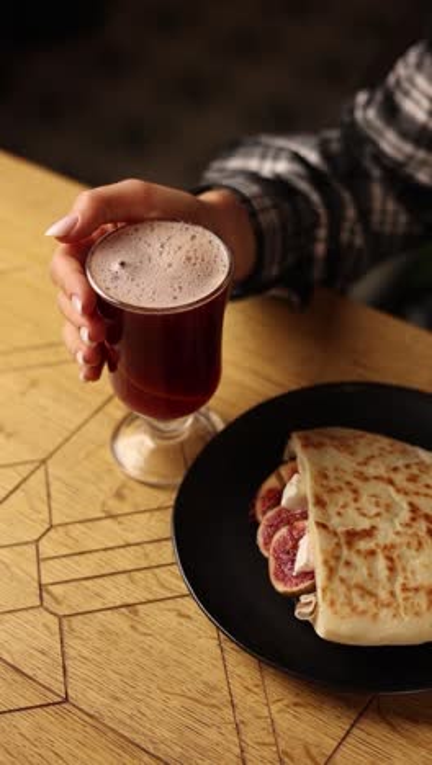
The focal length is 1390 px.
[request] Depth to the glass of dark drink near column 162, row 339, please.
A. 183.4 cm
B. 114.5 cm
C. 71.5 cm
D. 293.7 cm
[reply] C
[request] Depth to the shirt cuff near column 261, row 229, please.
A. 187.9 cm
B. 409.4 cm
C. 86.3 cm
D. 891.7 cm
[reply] C
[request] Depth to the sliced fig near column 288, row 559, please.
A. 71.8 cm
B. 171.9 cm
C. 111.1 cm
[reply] A
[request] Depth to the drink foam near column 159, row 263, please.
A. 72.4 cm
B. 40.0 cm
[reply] A
